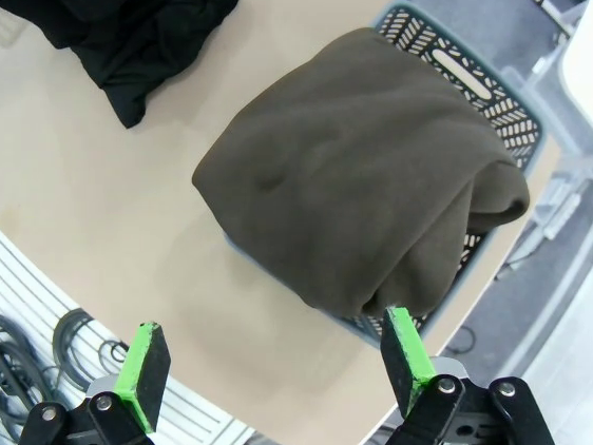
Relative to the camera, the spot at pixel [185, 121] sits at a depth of 45 centimeters.
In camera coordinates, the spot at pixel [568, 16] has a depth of 131 centimeters.
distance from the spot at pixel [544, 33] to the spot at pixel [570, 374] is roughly 151 centimeters
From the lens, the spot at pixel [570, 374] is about 115 centimeters away.
